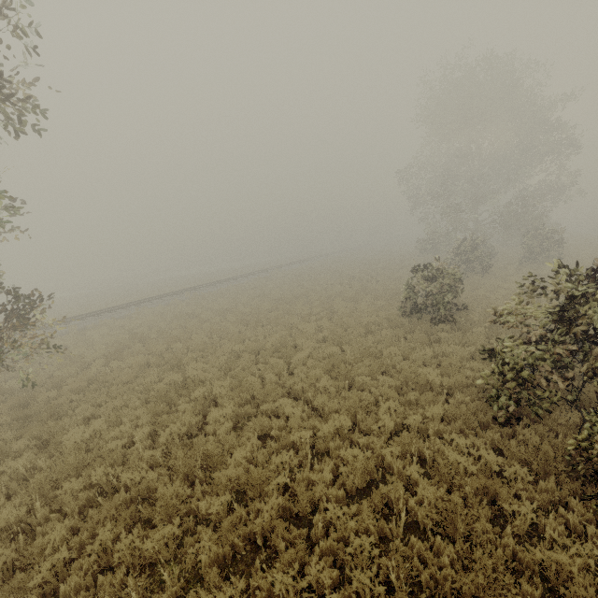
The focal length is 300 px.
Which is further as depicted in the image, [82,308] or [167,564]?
[82,308]

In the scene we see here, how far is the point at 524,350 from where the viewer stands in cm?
597

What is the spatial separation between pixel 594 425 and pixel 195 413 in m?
8.54

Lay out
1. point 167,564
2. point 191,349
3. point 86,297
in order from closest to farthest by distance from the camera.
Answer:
point 167,564
point 191,349
point 86,297

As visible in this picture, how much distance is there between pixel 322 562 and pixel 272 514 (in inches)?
43.1

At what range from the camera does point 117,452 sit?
6.81 metres

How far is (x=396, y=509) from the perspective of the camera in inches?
204

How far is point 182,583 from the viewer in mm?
4543

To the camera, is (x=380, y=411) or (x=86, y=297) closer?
(x=380, y=411)

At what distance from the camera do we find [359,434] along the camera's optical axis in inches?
272

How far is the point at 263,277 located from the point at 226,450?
97.5 ft

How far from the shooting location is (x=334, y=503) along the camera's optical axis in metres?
5.32

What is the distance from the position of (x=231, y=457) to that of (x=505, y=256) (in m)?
30.8

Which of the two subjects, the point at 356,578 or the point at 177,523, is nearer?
the point at 356,578

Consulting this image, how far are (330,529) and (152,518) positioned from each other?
3.18 metres

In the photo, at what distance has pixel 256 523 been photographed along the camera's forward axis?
4898 millimetres

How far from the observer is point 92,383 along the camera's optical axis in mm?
12156

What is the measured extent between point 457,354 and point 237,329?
414 inches

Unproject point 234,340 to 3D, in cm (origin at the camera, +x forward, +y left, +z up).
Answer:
(1448, 310, -201)

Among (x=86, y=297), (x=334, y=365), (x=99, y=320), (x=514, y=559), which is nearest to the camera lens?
(x=514, y=559)
